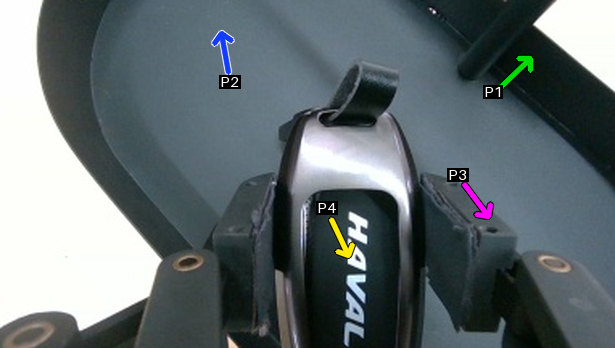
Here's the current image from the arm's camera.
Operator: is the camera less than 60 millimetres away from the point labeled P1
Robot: Nope
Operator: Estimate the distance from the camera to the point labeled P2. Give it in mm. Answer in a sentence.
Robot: The image puts the point labeled P2 at a depth of 166 millimetres.
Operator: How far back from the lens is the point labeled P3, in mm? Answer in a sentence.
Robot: The estimated depth of the point labeled P3 from the camera is 72 millimetres.
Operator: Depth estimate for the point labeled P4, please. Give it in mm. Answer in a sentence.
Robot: The distance from the camera to the point labeled P4 is 84 millimetres.
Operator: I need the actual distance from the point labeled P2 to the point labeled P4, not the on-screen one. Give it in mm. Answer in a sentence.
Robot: The point labeled P4 lies at a distance from the point labeled P2 of about 128 millimetres.
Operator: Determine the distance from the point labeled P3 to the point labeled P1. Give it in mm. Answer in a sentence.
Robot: A string stretched from the point labeled P3 to the point labeled P1 would measure 98 millimetres.
